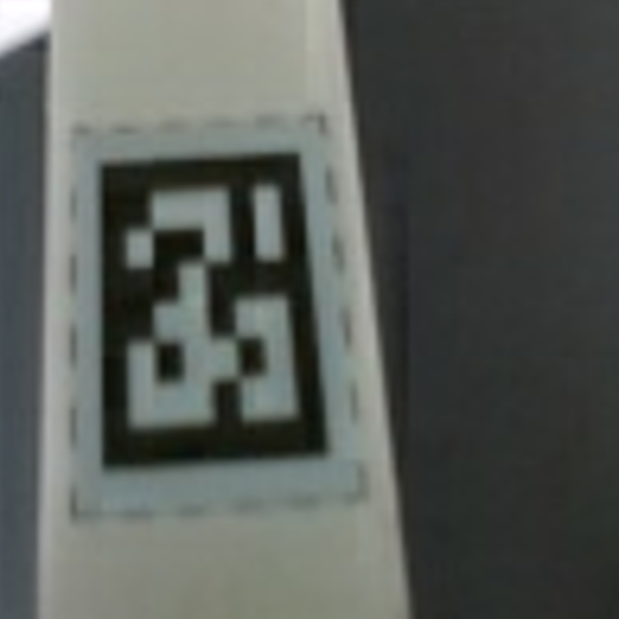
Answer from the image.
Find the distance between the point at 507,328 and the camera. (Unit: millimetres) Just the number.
317
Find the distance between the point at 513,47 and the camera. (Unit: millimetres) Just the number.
270
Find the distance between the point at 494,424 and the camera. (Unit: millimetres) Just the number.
336
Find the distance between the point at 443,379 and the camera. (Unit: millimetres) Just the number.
323
